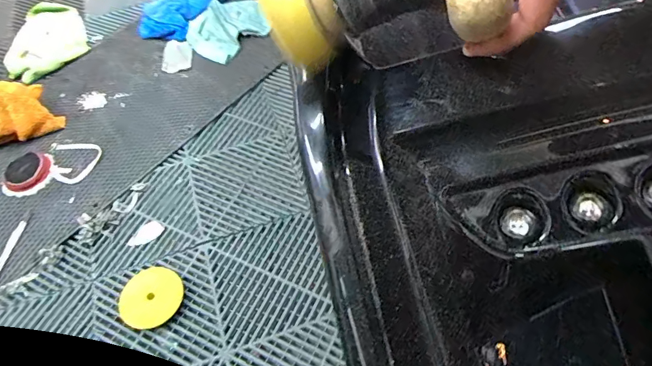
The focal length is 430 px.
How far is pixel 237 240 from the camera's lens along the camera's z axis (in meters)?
0.767

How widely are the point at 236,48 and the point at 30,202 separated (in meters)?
0.543

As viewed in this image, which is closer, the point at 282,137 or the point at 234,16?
the point at 282,137

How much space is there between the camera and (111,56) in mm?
1042

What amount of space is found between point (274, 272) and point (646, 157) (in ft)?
1.840

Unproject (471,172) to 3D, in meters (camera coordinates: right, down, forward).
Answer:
(0.104, -0.008, 0.307)

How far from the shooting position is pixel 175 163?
86.8 cm

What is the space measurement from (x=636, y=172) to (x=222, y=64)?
2.920 ft

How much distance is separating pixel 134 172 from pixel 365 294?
2.269 ft

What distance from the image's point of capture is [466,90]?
0.299 meters

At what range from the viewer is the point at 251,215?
31.37 inches

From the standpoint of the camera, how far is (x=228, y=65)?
100.3 cm

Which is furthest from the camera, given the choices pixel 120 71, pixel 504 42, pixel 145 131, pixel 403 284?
pixel 120 71

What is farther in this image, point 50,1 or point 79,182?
point 50,1

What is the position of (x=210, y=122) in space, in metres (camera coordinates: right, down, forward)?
(-0.248, -0.130, 0.917)

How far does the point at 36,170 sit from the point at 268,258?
0.506 m

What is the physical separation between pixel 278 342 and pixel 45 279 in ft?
1.412

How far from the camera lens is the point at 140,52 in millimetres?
1043

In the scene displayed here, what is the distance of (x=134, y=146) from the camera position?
885 millimetres

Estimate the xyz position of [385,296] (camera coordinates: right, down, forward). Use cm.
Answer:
(4.2, 8.1, 30.3)

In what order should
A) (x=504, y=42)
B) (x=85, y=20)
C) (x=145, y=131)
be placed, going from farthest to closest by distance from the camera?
(x=85, y=20)
(x=145, y=131)
(x=504, y=42)

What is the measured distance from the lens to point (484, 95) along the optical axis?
295 millimetres

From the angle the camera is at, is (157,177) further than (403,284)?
Yes
